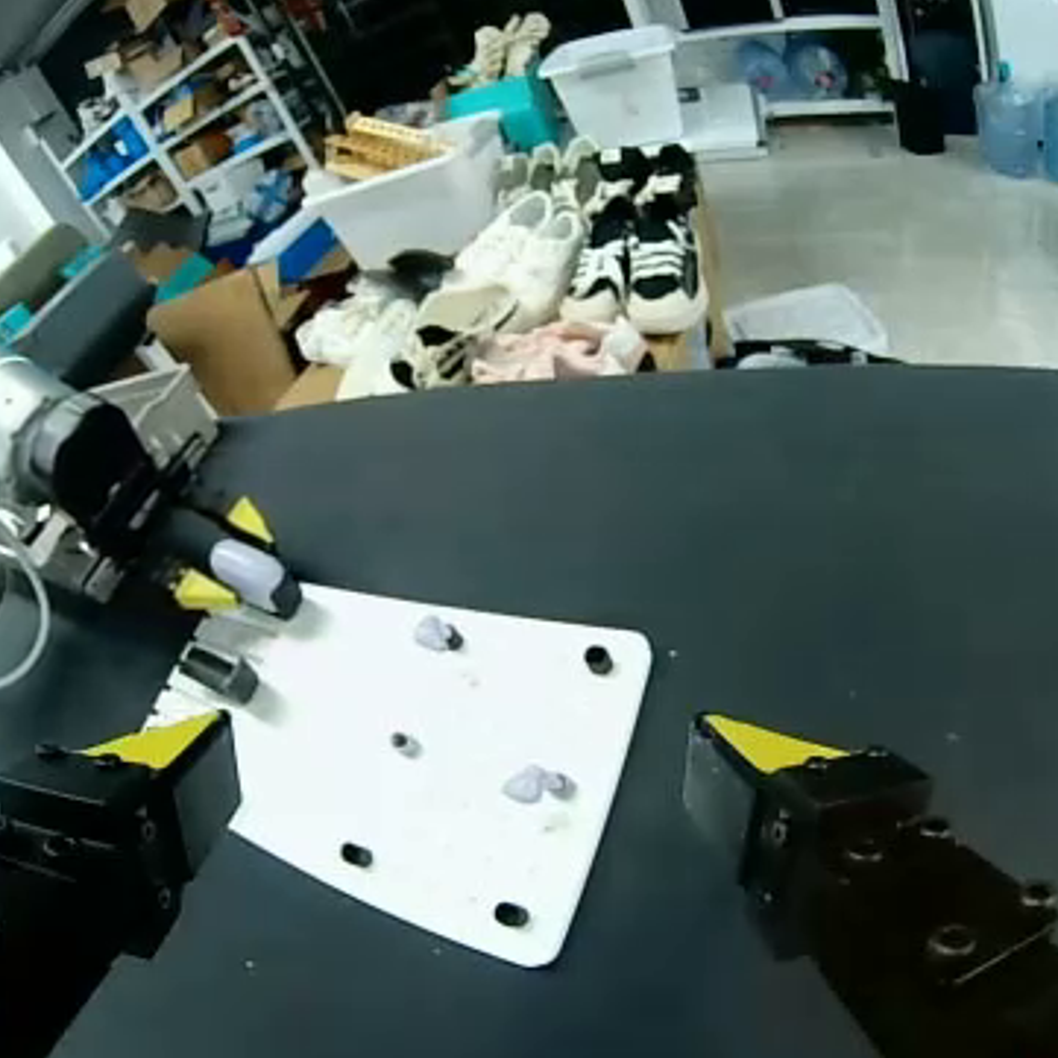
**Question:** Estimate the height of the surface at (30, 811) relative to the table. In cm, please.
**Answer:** It's 22 centimetres up.

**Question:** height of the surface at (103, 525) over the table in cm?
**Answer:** It's 11 centimetres up.

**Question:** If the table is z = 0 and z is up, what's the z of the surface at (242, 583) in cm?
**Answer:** Its height is 5 centimetres.

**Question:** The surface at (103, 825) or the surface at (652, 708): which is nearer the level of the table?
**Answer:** It's the surface at (652, 708).

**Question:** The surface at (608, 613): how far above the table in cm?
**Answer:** Its height is 0 centimetres.

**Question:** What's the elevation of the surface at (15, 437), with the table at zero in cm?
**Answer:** It's 18 centimetres up.

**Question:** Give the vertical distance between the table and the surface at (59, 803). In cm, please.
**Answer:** It's 22 centimetres up.

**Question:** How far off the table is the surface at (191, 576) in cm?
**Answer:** Its height is 6 centimetres.

